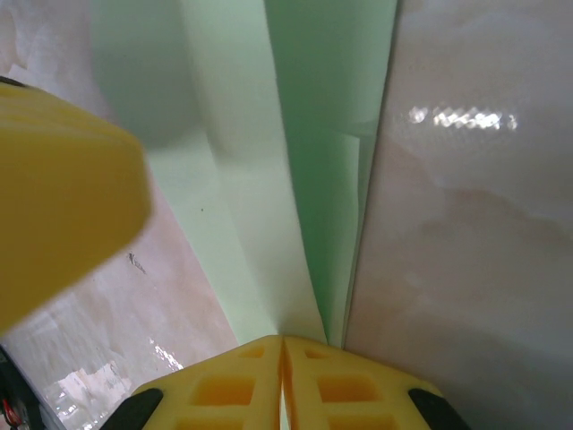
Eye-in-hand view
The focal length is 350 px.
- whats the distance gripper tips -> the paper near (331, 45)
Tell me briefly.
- Distance is 7.4 cm.
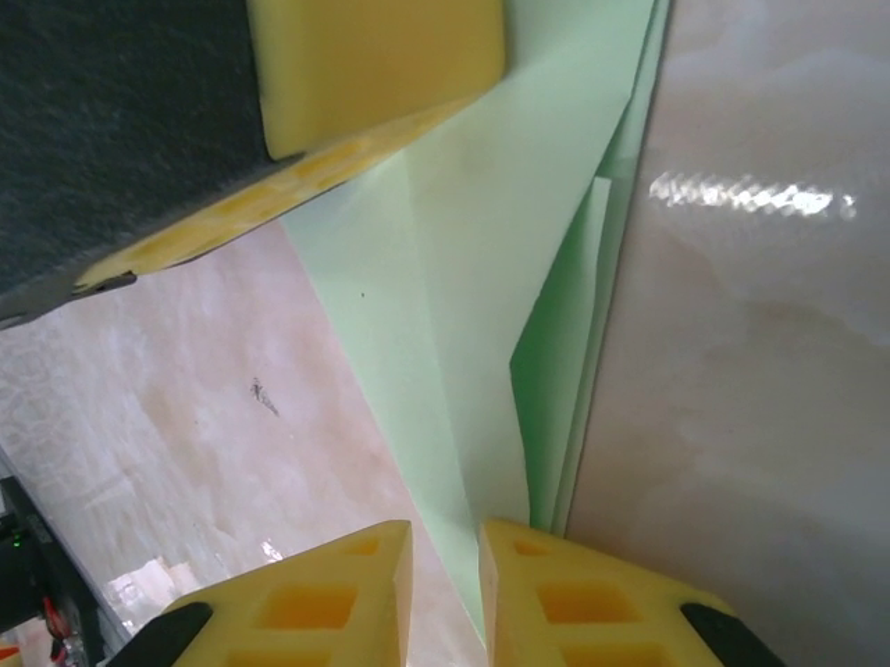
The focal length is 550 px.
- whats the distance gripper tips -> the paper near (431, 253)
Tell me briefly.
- Distance is 5.0 cm.
